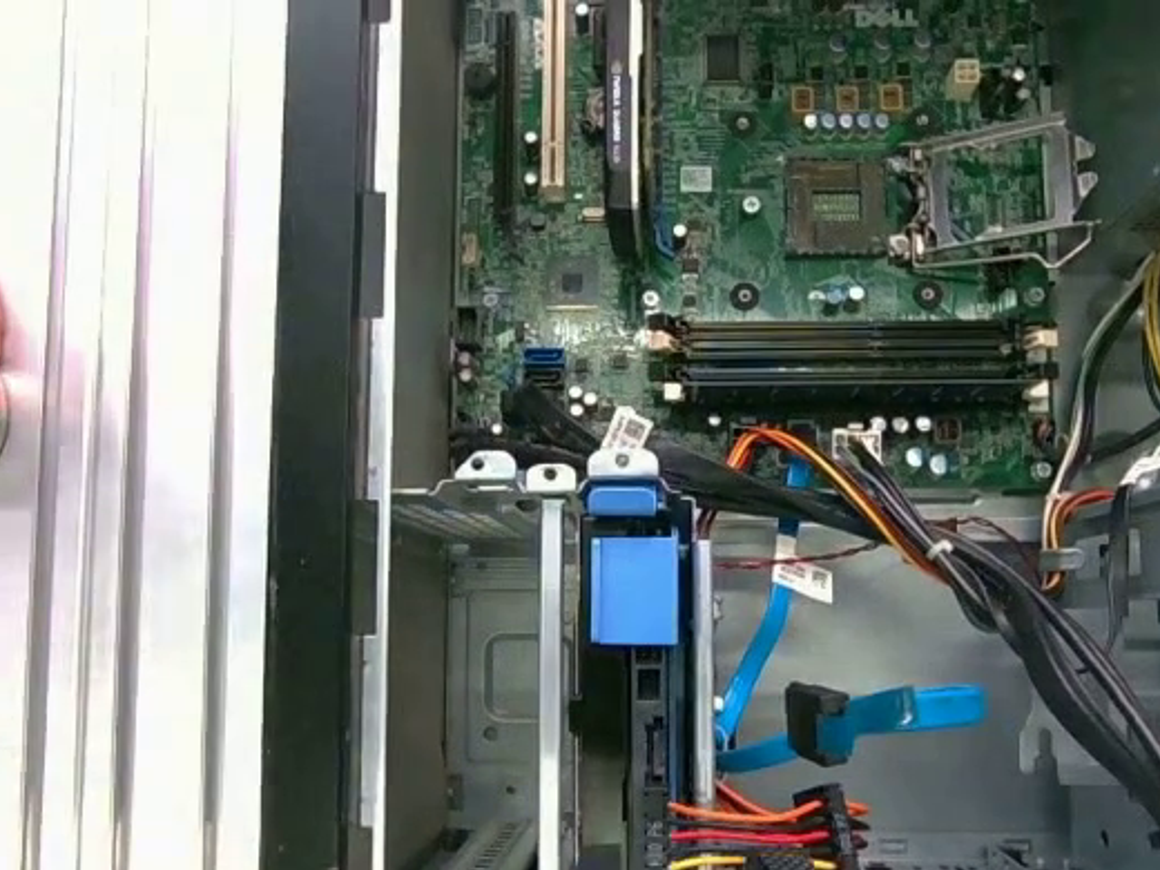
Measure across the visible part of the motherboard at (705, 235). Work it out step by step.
Real size ≈ 24.5 cm
Edge pixels: (460, 227), (1067, 249)
Size in the image = √((1067 - 460)² + (249 - 227)²) = 607 px
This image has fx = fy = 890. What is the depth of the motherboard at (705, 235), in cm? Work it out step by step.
Depth = focal length · real size / size in the image = 890 · 24.5 / 607 = 35.9 cm
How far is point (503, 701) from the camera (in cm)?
37.0
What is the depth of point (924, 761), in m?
0.365
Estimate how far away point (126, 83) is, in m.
0.405
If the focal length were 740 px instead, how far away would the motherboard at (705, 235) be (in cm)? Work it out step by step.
Depth = focal length · real size / size in the image = 740 · 24.5 / 607 = 29.9 cm
